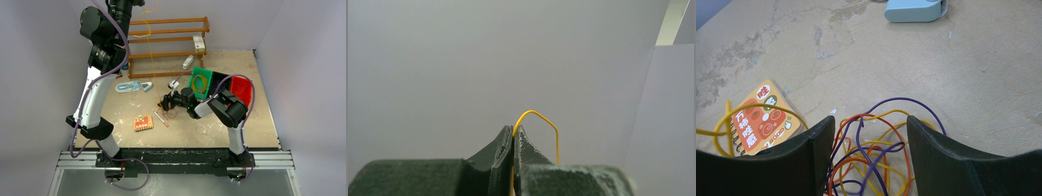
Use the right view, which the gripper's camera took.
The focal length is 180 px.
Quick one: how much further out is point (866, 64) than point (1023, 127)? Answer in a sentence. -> Point (866, 64) is farther from the camera than point (1023, 127) by 2.9 in.
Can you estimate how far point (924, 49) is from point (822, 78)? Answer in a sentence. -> Point (924, 49) lies at a distance from point (822, 78) of about 5.1 in.
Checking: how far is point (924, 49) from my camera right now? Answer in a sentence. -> From the look of it, point (924, 49) is 7.6 in from the camera.
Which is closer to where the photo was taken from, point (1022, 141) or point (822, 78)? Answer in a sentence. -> Of point (1022, 141) and point (822, 78), the lower depth value goes to point (1022, 141).
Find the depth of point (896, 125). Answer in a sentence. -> Point (896, 125) sits 6.7 in from the camera.
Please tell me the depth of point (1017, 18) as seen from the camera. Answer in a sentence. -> Measured from the camera, point (1017, 18) is 6.7 in away.
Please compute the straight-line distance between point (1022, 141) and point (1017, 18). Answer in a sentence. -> The vector from point (1022, 141) to point (1017, 18) has a length of 4.7 in.
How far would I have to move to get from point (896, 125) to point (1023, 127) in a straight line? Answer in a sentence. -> As the crow flies, point (896, 125) to point (1023, 127) is 4.0 in.
